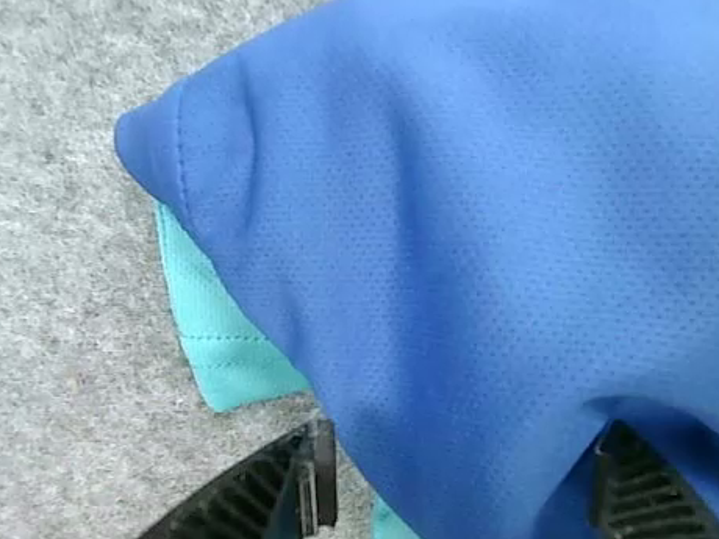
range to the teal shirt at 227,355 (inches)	6
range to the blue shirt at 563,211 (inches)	4
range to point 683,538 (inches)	3
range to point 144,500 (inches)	7
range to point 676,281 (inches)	4
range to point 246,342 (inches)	6
